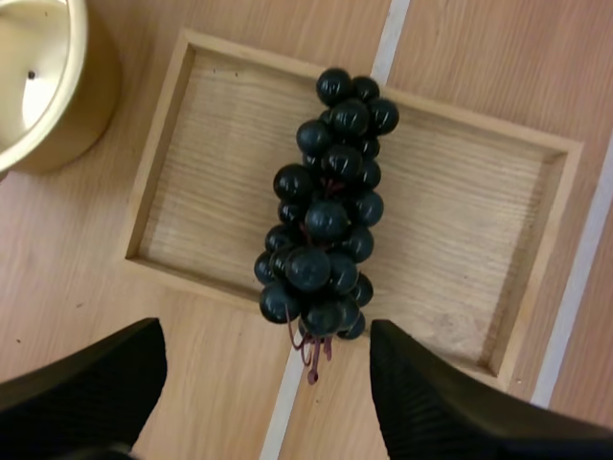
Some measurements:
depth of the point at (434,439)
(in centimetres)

6.9 cm

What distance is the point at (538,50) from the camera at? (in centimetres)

24.4 cm

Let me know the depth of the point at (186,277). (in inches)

9.5 in

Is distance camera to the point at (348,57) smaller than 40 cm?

yes

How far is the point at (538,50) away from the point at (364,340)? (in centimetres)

22.6 cm

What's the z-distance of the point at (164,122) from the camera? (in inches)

9.3 in

